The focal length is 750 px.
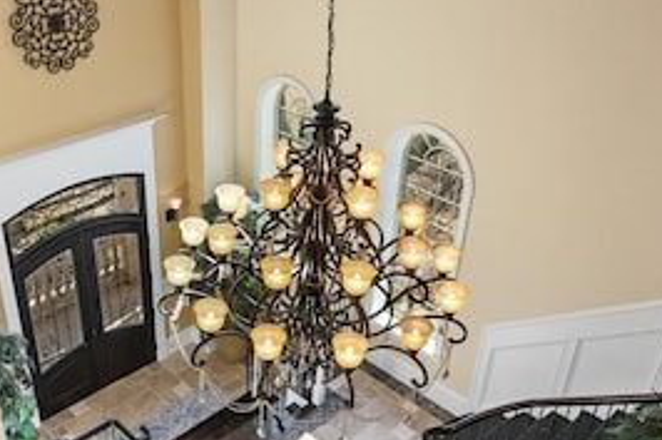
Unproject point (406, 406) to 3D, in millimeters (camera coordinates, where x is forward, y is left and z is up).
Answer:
(7311, -679, -1775)

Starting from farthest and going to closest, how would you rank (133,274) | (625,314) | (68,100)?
(133,274) > (68,100) > (625,314)

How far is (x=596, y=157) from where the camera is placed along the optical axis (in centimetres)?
546

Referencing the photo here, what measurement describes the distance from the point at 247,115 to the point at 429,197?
211cm

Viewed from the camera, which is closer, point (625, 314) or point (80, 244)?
point (625, 314)

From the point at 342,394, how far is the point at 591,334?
270cm

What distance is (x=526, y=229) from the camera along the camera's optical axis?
19.6 feet

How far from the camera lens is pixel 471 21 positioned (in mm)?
5782

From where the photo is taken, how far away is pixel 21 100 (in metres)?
6.33

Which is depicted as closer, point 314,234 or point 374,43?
point 314,234

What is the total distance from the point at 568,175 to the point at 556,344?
1.35 m

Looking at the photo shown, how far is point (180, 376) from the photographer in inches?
319

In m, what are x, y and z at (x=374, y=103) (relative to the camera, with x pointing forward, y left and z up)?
(6.56, -0.34, 1.00)

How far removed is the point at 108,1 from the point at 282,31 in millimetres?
1622

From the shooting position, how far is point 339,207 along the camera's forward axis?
3.33 m

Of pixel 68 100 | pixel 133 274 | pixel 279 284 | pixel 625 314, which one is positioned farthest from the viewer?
pixel 133 274

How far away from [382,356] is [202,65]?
133 inches

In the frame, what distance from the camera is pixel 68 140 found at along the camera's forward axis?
6.77 meters

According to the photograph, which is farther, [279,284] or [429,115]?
[429,115]

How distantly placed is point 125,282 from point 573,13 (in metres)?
5.04

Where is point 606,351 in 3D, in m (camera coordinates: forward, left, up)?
(5.81, -1.96, -0.97)

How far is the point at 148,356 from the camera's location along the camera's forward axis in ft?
27.0

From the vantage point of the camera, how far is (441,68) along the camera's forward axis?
6057 mm
